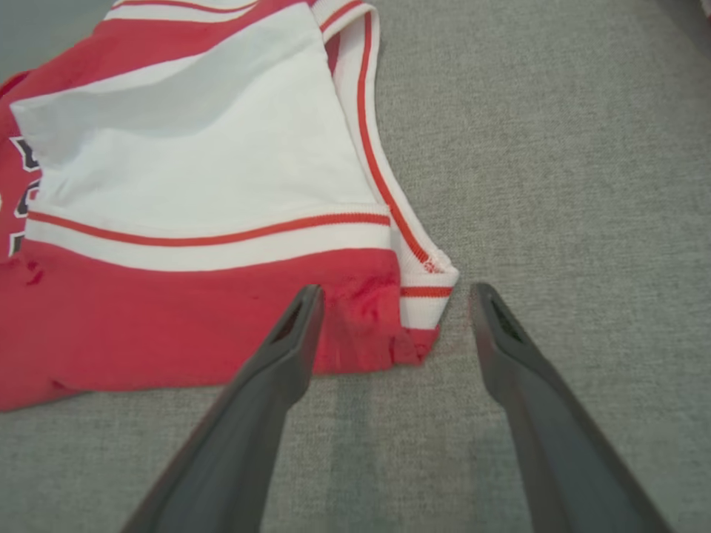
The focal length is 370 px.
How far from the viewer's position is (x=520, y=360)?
0.256 ft

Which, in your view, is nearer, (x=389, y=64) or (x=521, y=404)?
(x=521, y=404)

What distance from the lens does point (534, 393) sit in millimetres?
71

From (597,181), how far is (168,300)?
0.544ft

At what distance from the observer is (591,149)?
0.132 m

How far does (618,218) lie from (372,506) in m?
0.127

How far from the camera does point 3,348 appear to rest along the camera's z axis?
16.4 centimetres

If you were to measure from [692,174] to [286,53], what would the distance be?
173 mm

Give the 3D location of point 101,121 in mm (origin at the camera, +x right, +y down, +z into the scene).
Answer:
(-111, -64, 164)

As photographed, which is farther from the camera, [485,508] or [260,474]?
[485,508]

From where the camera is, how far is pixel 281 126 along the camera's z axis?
0.157 meters

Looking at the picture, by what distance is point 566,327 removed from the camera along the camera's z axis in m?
0.113

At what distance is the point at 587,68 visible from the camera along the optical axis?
147 mm

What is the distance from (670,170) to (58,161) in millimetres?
250

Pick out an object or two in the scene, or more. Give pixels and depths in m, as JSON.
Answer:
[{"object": "jersey", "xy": [129, 325], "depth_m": 0.146}]

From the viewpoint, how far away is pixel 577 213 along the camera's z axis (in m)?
0.125

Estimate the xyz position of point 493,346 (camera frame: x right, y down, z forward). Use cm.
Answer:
(3.2, 1.9, 8.3)

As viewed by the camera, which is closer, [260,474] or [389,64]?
[260,474]
